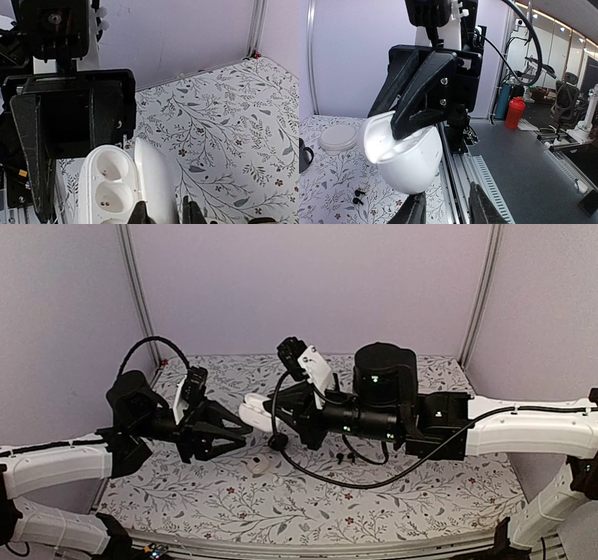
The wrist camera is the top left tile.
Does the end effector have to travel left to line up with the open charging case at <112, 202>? yes
